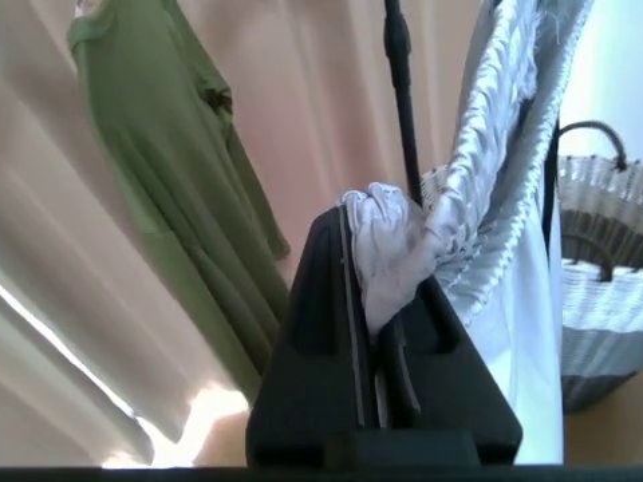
Input: From the camera, how far is the surface at (437,63) (cm)?
Output: about 92.2 cm
Input: Is the surface at (0,375) more distant from the camera than 49 cm? Answer yes or no.
Output: yes
Input: Determine whether the surface at (12,339) is positioned farther from the camera than the surface at (131,307). Answer yes or no.
Output: no
Input: How far into the scene is the surface at (106,233), counting from the camera (cm)?
Output: about 67.0 cm
Input: Are the camera and the surface at (434,118) separated by more than 50 cm? Answer yes or no.
Output: yes
